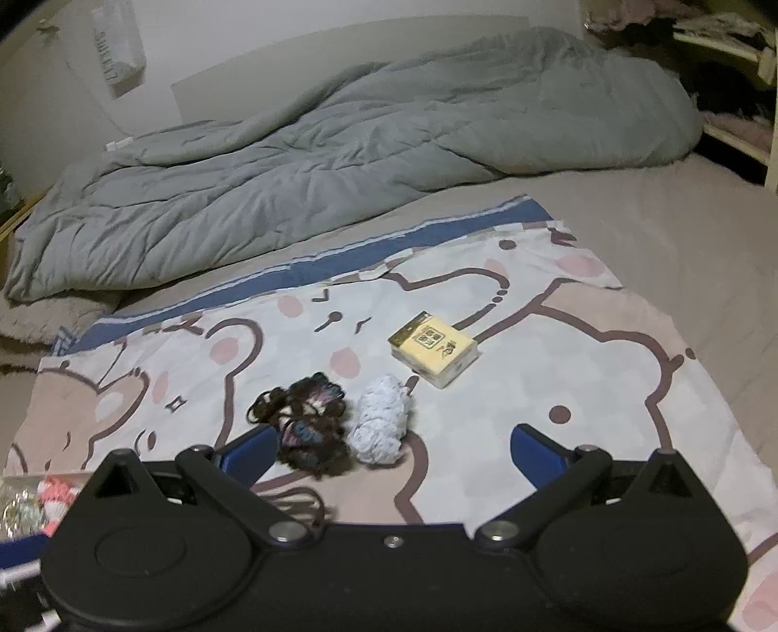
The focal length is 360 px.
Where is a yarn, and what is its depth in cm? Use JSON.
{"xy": [377, 426], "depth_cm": 27.5}
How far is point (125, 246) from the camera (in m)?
0.536
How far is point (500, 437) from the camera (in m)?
0.278
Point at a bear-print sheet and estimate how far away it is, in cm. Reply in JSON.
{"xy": [576, 359], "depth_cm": 31.1}
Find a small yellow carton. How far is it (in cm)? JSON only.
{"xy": [438, 352], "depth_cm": 33.0}
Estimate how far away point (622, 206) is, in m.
0.509
